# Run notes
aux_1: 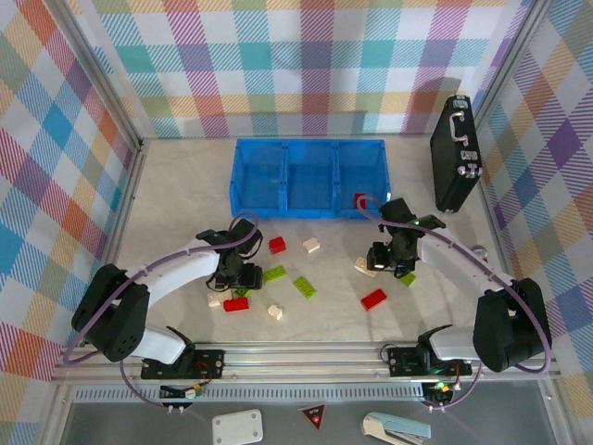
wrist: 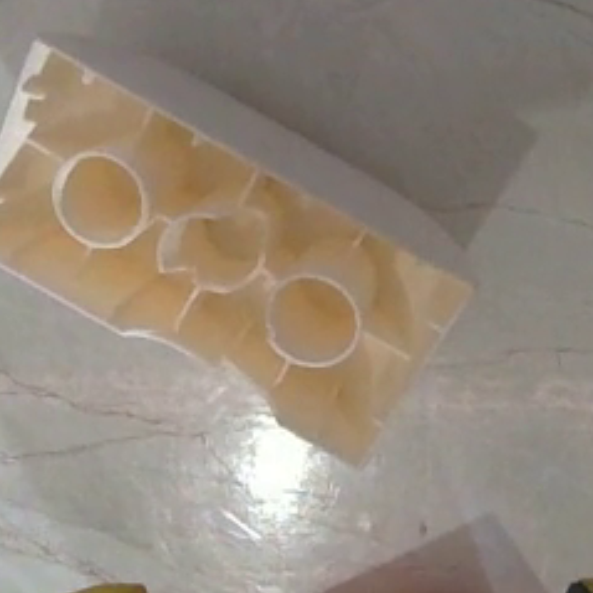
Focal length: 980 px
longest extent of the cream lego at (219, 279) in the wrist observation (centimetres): 6.3
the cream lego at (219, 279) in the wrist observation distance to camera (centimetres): 13.5
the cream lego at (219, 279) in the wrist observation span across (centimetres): 3.4
